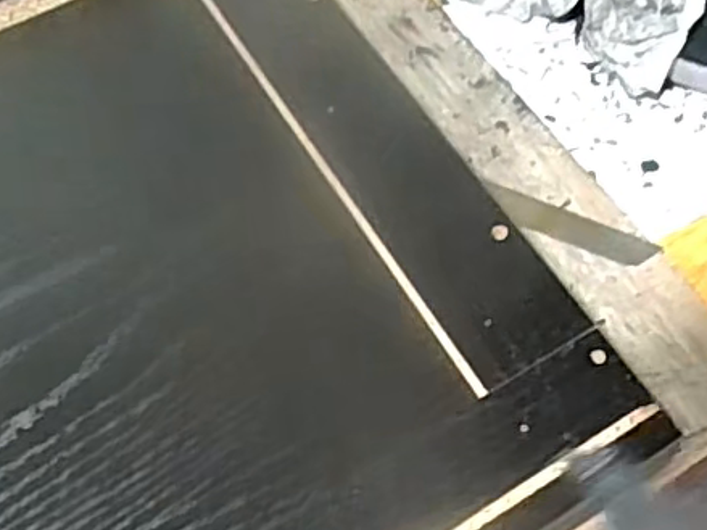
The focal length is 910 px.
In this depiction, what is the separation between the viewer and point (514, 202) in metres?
0.440

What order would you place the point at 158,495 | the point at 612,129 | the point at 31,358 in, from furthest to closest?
1. the point at 612,129
2. the point at 31,358
3. the point at 158,495

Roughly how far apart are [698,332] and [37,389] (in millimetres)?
277

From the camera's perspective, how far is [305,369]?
0.355 metres

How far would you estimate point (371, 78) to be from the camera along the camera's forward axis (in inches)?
15.89

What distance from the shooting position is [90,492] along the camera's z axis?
1.128 ft

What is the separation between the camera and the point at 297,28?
1.400 ft

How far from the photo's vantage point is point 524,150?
455 millimetres

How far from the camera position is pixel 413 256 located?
363mm

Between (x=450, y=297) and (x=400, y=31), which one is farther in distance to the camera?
(x=400, y=31)

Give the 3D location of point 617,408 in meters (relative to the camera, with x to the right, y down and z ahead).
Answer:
(0.095, 0.051, 0.320)

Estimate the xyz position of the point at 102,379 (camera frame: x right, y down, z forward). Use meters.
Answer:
(-0.096, 0.044, 0.366)

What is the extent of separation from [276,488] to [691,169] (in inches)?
10.47

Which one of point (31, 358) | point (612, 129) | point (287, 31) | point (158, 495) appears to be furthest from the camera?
point (612, 129)

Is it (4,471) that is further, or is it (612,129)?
(612,129)

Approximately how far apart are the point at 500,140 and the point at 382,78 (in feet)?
0.283

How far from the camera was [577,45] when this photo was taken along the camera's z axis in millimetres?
499

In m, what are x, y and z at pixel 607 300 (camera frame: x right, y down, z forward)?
(0.117, 0.016, 0.409)

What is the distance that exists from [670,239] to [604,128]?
0.076m

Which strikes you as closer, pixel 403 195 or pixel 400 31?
pixel 403 195

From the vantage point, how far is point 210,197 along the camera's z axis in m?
0.407

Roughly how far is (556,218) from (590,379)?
0.126m

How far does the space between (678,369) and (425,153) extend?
0.145m
